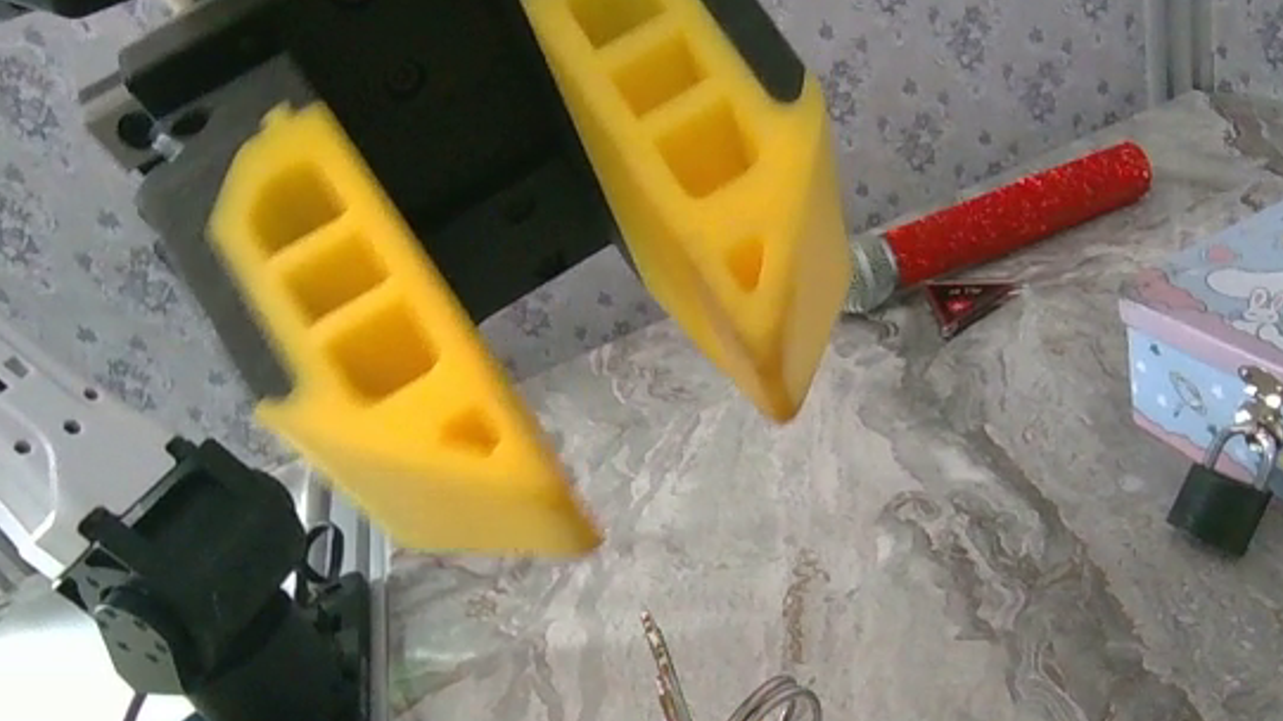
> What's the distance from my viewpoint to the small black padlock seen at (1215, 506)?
The small black padlock seen at (1215, 506) sits about 37.2 centimetres away.
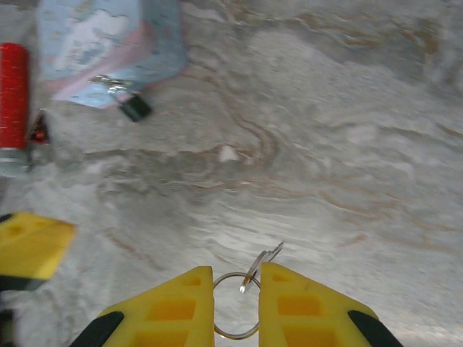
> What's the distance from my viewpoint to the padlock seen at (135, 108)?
The padlock seen at (135, 108) sits about 34.9 centimetres away.
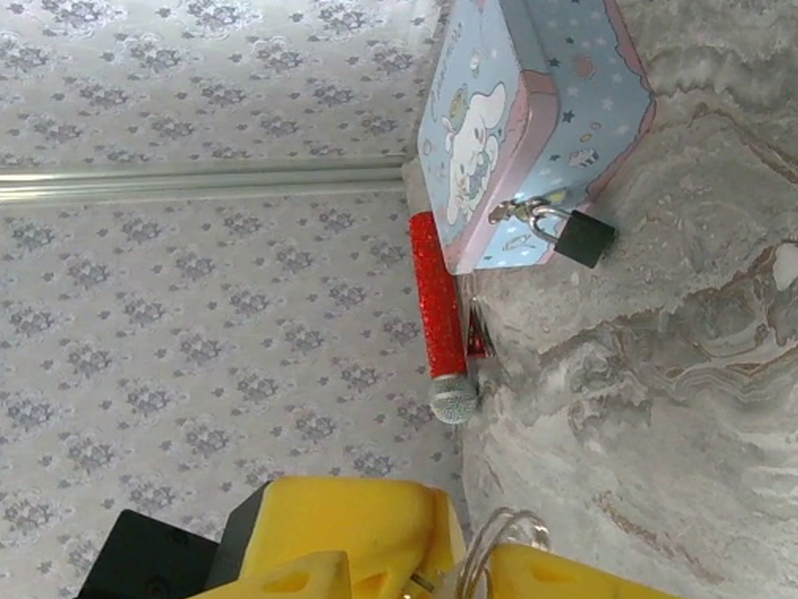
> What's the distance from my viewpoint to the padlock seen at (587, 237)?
The padlock seen at (587, 237) sits about 37.3 centimetres away.
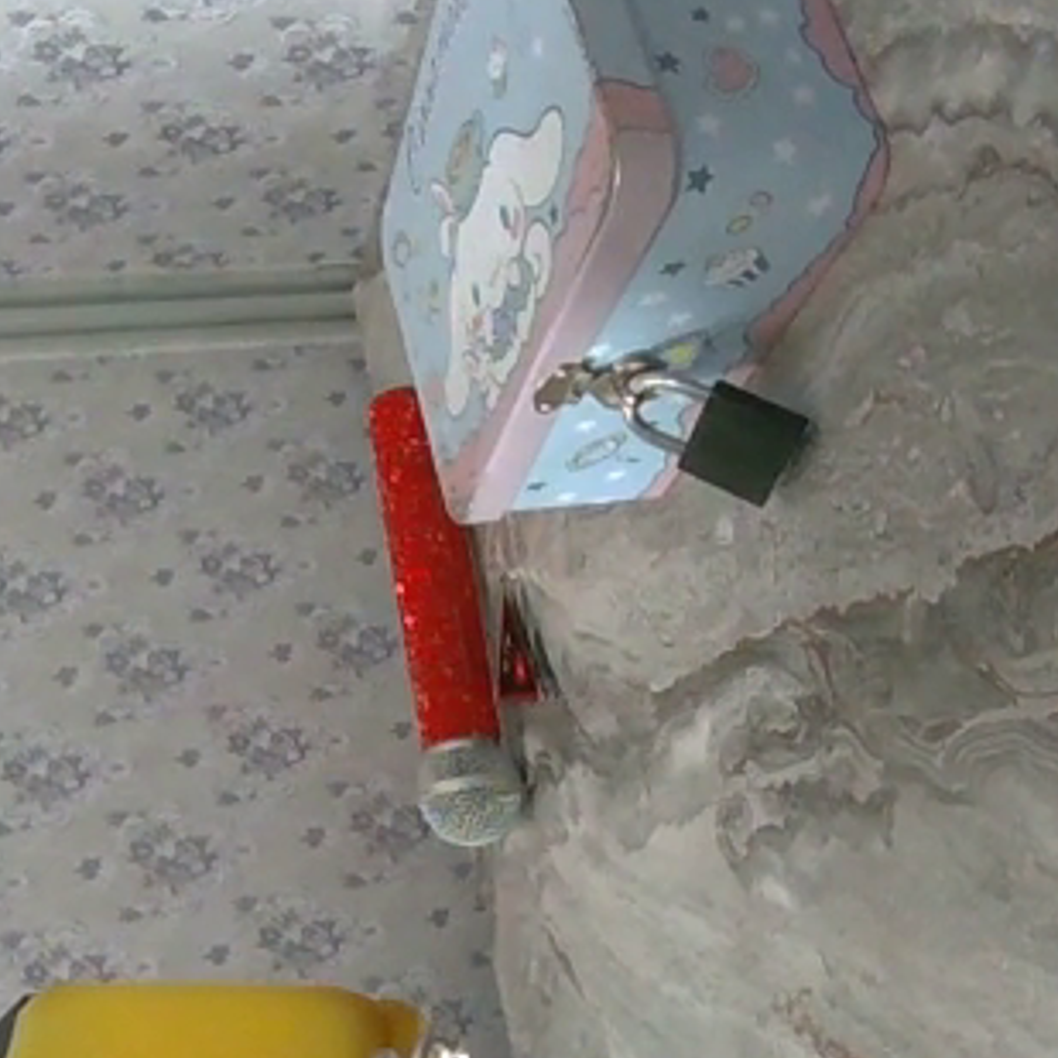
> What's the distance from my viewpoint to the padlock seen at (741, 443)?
The padlock seen at (741, 443) sits about 37.3 centimetres away.
